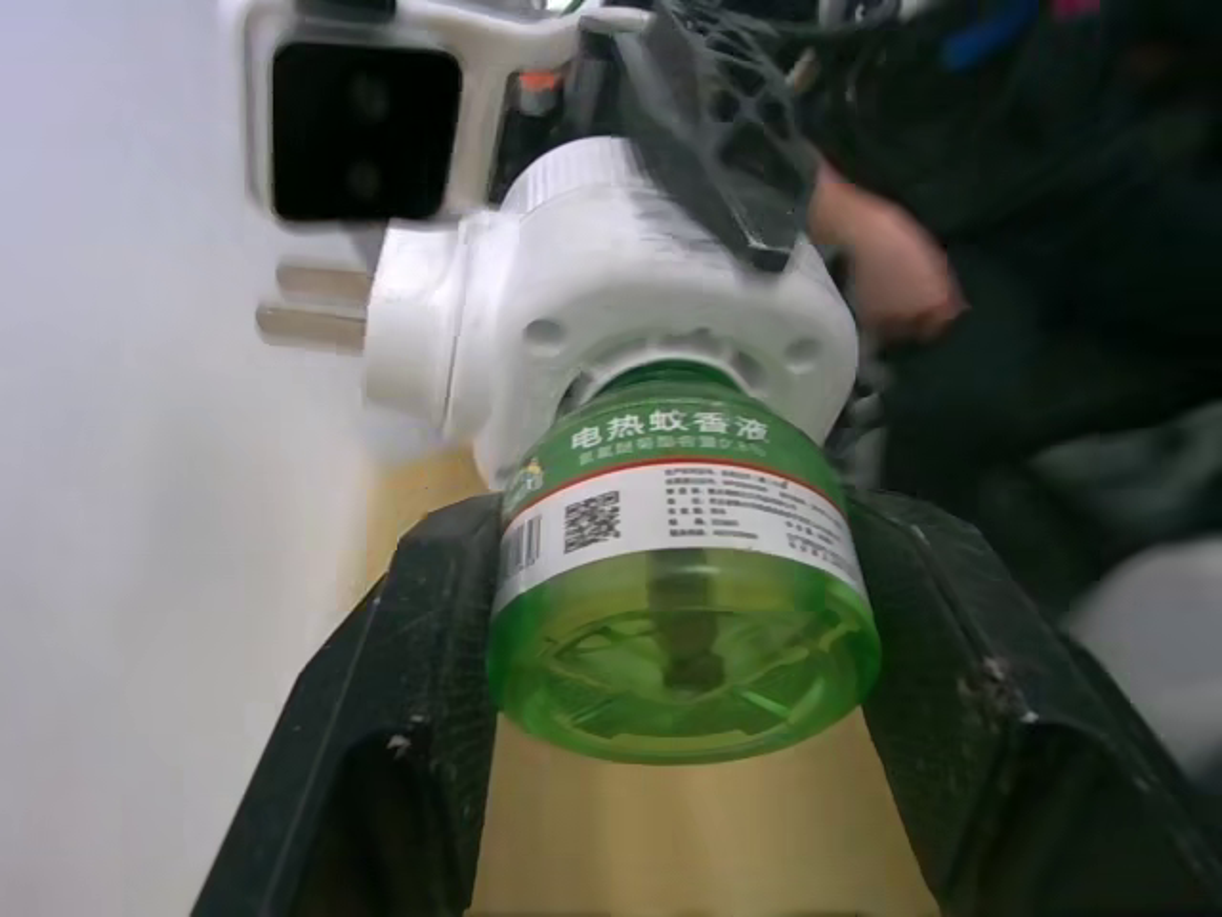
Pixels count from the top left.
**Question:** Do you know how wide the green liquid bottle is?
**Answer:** 4 cm

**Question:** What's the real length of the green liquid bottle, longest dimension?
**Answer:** 5 cm

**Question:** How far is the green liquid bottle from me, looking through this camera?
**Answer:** 7 cm

